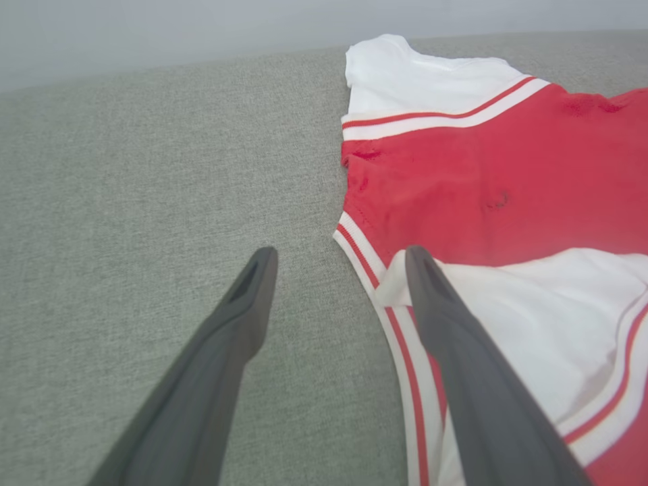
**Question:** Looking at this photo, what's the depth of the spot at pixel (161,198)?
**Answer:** 20.3 cm.

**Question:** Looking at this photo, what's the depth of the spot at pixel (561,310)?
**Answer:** 14.8 cm.

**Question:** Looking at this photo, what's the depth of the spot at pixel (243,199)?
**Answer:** 19.9 cm.

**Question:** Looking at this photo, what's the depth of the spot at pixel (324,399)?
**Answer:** 14.6 cm.

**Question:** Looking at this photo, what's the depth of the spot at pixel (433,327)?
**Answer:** 8.1 cm.

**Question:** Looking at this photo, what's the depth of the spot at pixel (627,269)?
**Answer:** 15.6 cm.

